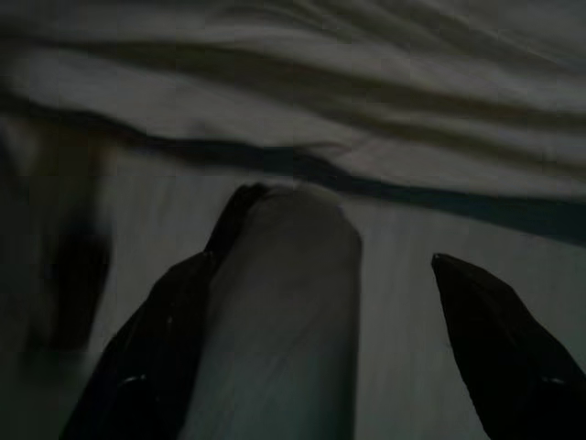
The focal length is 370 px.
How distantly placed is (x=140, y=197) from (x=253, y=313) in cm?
44.4

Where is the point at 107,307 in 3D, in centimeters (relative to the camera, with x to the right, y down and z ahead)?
(-25.0, 12.0, 49.3)

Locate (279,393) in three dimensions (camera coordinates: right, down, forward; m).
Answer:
(-0.004, 0.047, 0.098)

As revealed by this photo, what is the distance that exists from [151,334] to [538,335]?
7.7cm

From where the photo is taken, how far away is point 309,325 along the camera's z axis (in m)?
0.118

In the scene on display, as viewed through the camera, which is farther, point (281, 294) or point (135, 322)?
point (281, 294)

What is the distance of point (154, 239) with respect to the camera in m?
0.507

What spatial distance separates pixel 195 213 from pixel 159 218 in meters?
0.050

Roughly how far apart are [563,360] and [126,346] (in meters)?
0.083

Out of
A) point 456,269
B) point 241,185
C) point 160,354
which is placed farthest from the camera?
point 241,185

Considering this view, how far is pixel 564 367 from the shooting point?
0.221ft

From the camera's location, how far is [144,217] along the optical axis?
0.507 m

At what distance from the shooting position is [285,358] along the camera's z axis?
0.345 feet

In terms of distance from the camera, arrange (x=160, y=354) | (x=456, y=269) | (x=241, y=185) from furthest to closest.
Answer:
(x=241, y=185), (x=456, y=269), (x=160, y=354)

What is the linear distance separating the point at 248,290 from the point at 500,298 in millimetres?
71

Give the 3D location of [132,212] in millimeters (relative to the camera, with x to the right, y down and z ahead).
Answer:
(-221, -8, 505)

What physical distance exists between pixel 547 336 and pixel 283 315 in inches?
2.73

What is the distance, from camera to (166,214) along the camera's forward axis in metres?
0.508

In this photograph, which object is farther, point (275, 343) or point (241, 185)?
point (241, 185)

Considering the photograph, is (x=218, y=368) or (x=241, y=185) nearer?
(x=218, y=368)

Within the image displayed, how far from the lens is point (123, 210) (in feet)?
1.650

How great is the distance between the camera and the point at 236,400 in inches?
3.60

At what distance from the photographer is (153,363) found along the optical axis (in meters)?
0.068
